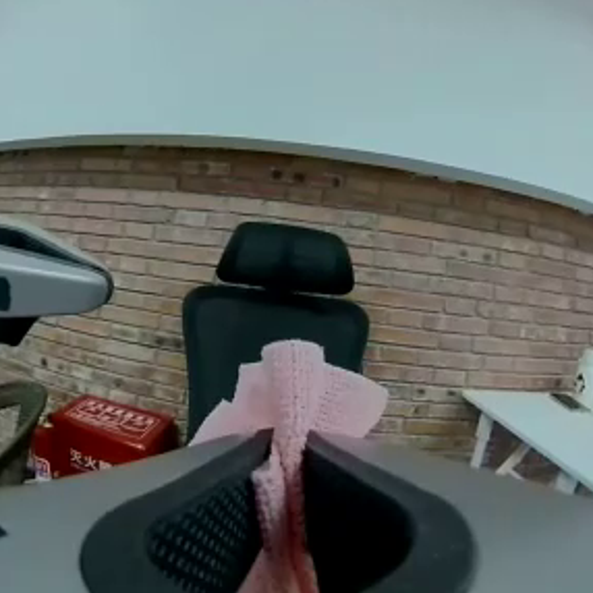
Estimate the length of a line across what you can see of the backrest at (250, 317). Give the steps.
Real span ≈ 52.0 cm
Edge pixels: (186, 343), (353, 276)
Span in pixels = √((353 - 186)² + (343 - 276)²) = 180 px
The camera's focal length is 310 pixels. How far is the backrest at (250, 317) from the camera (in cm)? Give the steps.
Distance = focal length · real span / span in pixels = 310 · 52.0 / 180 = 89.6 cm
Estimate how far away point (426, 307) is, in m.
1.036
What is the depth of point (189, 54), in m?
0.926
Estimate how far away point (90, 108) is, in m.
0.949
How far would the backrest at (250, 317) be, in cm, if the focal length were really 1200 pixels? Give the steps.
Distance = focal length · real span / span in pixels = 1200 · 52.0 / 180 = 346.7 cm
